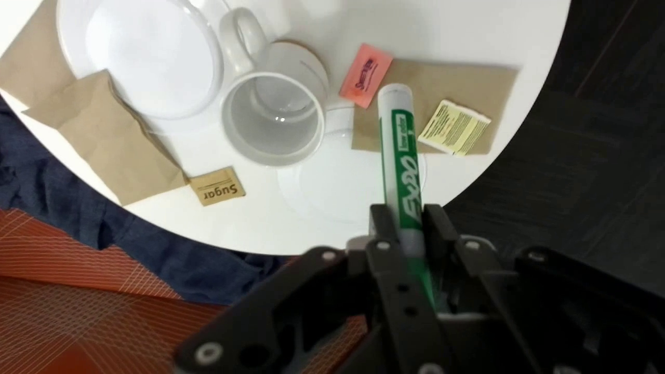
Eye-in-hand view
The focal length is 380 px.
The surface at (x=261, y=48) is 2.0 inches above the work surface.
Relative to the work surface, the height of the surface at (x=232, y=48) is 3.9 inches.
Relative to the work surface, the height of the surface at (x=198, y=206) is 0.0 inches.
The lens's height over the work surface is 15.7 inches.
